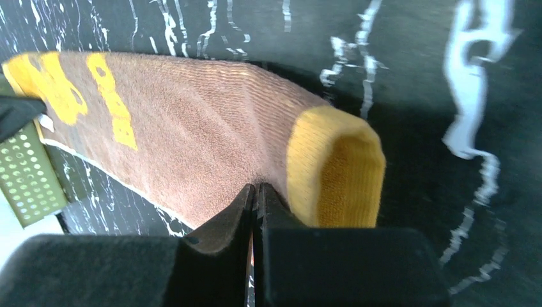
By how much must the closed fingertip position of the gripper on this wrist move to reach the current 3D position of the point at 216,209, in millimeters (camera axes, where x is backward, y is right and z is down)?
(-32, -27, 18)

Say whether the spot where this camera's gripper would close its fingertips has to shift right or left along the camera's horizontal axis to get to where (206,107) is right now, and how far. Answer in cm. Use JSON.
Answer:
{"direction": "left", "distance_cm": 2.6}

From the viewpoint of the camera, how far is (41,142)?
52.0cm

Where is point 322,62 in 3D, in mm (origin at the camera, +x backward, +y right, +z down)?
(-106, 20, -36)

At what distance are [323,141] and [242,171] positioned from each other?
66 millimetres

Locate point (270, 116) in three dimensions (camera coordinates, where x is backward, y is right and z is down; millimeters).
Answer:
(-114, 0, -17)

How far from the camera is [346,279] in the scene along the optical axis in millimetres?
30

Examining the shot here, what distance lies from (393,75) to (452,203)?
48mm

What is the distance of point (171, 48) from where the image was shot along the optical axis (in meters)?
0.162

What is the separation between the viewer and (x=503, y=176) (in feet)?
0.270

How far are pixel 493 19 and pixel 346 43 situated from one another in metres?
0.041

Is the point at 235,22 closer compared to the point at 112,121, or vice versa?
the point at 235,22

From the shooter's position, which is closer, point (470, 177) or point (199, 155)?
point (470, 177)

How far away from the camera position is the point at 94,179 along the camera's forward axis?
38.1 cm

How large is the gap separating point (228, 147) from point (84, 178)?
0.375 m

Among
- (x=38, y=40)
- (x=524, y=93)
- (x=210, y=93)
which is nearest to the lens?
(x=524, y=93)

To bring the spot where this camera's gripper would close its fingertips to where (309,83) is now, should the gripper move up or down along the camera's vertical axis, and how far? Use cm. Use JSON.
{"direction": "up", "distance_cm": 4.7}

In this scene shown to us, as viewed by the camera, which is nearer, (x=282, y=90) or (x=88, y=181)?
(x=282, y=90)

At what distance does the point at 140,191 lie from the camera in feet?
0.873

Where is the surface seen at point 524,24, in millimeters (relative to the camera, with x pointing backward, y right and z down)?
(-68, 63, -33)

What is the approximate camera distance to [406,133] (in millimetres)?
96

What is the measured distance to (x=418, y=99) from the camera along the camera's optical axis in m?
0.089

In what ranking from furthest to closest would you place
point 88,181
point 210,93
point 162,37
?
1. point 88,181
2. point 162,37
3. point 210,93

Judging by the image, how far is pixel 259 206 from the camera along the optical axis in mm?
110

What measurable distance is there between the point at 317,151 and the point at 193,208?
0.136 metres

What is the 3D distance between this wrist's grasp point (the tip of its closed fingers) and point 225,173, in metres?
0.023

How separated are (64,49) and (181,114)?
202mm
